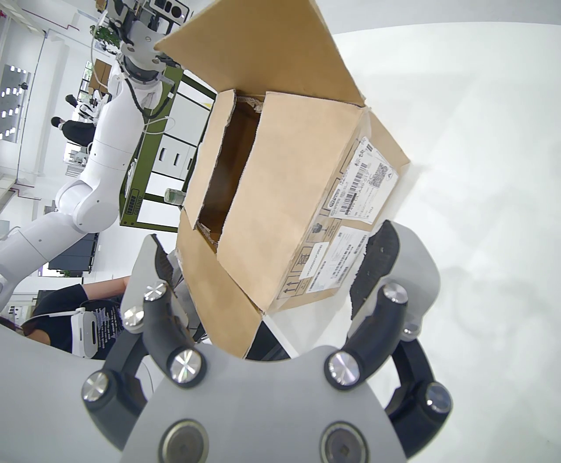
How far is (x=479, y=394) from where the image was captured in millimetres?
200

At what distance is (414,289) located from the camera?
77 millimetres

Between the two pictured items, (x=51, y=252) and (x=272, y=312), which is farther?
(x=51, y=252)

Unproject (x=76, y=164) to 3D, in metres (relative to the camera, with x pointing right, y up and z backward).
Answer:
(-4.530, 1.363, -4.602)

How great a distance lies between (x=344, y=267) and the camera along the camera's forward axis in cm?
30.7

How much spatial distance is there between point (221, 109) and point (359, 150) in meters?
0.254

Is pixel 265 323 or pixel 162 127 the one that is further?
pixel 162 127

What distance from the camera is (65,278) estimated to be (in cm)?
400.2

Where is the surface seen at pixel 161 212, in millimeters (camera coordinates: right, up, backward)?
(-1482, 146, -2783)

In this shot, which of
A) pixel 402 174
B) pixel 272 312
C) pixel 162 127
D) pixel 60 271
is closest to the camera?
pixel 272 312

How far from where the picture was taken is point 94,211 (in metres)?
0.452

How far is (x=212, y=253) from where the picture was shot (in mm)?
328

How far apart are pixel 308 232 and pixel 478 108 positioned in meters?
0.267

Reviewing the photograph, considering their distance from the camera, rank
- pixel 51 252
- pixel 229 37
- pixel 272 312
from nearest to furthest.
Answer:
pixel 229 37 → pixel 272 312 → pixel 51 252

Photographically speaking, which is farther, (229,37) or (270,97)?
(270,97)

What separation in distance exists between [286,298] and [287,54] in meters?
0.243

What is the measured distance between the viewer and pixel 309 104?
0.701ft

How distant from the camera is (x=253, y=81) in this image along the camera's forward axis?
24.9 centimetres

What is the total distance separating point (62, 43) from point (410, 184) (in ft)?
25.331

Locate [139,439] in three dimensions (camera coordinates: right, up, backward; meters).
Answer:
(-0.030, -0.048, -0.042)

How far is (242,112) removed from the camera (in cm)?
39.8

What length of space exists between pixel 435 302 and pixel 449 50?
344 mm

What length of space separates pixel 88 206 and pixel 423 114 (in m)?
0.645
